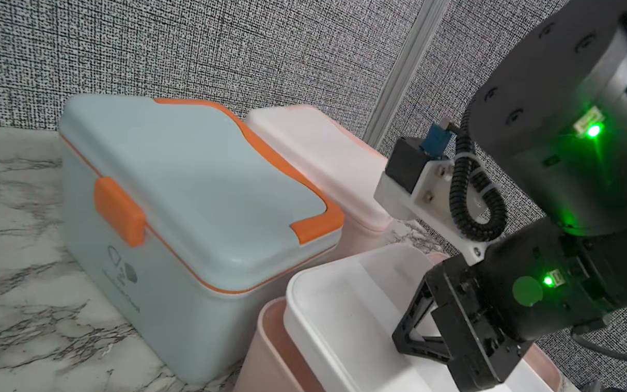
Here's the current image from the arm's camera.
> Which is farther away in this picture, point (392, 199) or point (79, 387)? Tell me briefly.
Point (79, 387) is the farther one.
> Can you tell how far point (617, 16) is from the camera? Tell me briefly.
The depth is 90mm.
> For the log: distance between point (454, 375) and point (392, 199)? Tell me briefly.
Roughly 107mm.
